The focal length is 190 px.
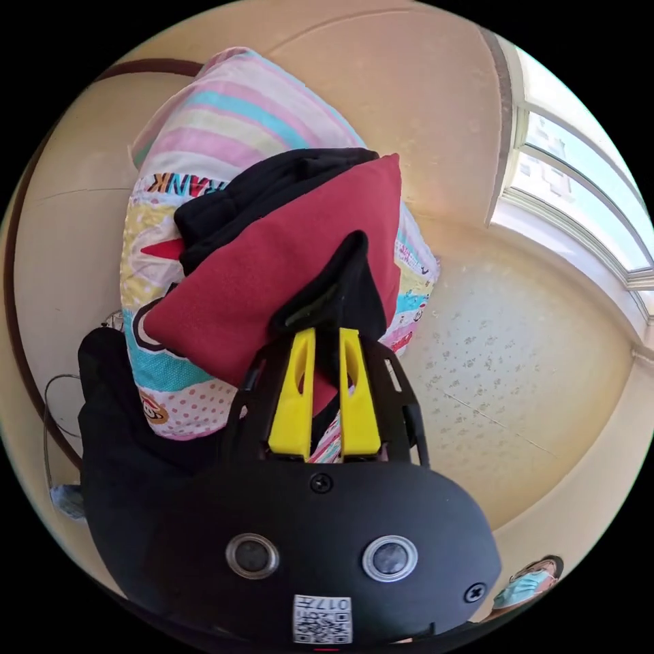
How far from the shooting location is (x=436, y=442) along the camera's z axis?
1.464m

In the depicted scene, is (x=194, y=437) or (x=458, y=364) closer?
(x=194, y=437)

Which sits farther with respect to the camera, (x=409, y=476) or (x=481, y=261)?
(x=481, y=261)

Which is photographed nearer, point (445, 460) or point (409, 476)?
point (409, 476)

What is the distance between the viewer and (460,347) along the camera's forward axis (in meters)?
1.316

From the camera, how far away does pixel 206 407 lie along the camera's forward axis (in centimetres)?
25.5

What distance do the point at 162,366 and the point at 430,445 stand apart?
203.1 centimetres

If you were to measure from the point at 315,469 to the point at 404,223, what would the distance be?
1.848 ft

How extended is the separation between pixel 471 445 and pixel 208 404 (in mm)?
2020

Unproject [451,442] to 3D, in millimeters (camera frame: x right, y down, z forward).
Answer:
(1123, 1001, 1386)

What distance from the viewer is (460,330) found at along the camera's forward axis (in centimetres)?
130.1

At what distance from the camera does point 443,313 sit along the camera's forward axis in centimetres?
136.0

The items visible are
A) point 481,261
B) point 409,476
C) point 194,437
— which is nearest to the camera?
point 409,476

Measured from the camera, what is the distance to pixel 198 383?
0.232 meters

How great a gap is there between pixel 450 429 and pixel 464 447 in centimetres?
25.6

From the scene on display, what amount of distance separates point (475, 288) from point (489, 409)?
1.001m

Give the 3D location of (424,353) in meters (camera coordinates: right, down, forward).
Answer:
(0.797, 0.164, 1.482)

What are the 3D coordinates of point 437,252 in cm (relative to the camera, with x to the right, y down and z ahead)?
(85.6, -64.3, 130.4)

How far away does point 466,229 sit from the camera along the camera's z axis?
1.093 metres

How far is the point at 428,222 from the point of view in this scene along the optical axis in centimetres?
127.8

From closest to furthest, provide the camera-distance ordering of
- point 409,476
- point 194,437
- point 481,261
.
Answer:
point 409,476, point 194,437, point 481,261

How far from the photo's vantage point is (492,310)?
3.726 ft

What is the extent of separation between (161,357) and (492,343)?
5.811 feet
